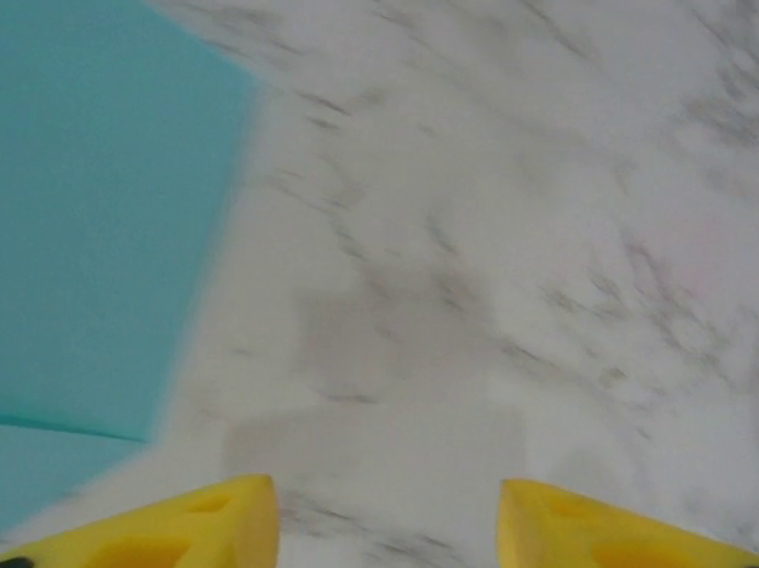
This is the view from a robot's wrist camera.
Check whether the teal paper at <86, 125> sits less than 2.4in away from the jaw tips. No.
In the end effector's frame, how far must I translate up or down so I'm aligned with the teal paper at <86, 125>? 1.9in up.
